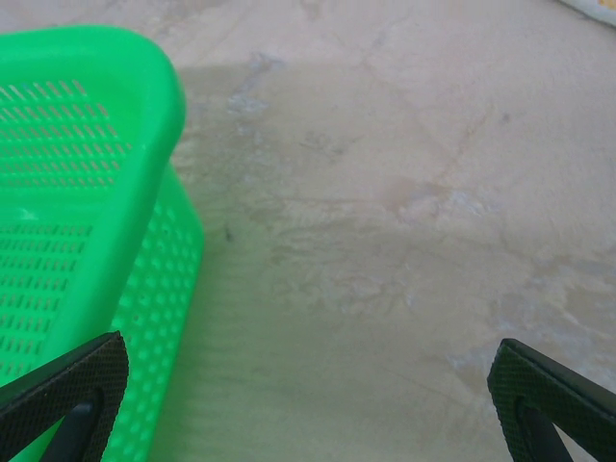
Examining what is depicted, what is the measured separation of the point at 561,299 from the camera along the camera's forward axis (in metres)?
0.158

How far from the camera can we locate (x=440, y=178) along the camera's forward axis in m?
0.197

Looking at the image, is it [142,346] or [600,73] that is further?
[600,73]

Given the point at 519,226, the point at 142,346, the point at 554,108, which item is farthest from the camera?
the point at 554,108

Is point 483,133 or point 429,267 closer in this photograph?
point 429,267

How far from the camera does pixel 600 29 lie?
21.4cm

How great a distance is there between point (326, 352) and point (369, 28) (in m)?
0.217

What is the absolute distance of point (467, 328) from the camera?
0.531ft

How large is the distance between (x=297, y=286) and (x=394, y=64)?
155 mm

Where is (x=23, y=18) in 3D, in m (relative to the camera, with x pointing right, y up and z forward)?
(-0.294, 0.219, 0.393)

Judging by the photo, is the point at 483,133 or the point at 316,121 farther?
the point at 316,121

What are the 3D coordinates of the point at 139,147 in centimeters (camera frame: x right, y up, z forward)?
(-5.2, 2.5, 11.9)

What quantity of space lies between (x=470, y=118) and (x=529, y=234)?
2.89 inches

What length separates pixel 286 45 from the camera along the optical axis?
0.895ft

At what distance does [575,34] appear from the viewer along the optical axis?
21.7 centimetres

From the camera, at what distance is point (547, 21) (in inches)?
8.89

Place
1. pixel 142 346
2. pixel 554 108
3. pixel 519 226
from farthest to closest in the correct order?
1. pixel 554 108
2. pixel 519 226
3. pixel 142 346

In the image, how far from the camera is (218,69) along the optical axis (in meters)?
0.279

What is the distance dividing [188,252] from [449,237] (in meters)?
0.125

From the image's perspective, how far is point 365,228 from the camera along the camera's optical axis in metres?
0.194

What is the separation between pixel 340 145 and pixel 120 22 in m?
0.265

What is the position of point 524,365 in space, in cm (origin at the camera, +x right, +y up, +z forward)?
(4.7, -3.0, 8.1)

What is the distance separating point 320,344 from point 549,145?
151 millimetres
